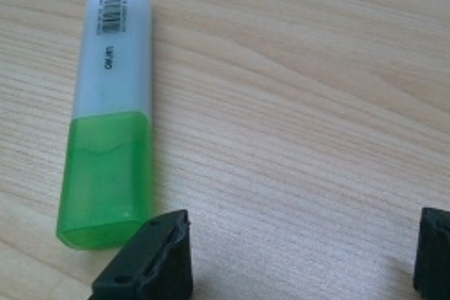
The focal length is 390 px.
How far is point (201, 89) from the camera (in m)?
0.148
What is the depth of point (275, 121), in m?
0.139
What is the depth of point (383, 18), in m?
0.170
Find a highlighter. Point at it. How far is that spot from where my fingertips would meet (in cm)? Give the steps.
Where the fingertips would meet: at (300, 229), depth ~ 11.2 cm
Highlighter: at (107, 187), depth ~ 10.5 cm
Forward = object depth - fingertip depth = 10.5 - 11.2 = -0.7 cm
Right of the fingertips ~ -5.4 cm
Down from the fingertips ~ -1.2 cm
Straight-line distance = sqrt(forward**2 + right**2 + down**2) = sqrt((-0.7)**2 + (-5.4)**2 + (-1.2)**2) = 5.6 cm
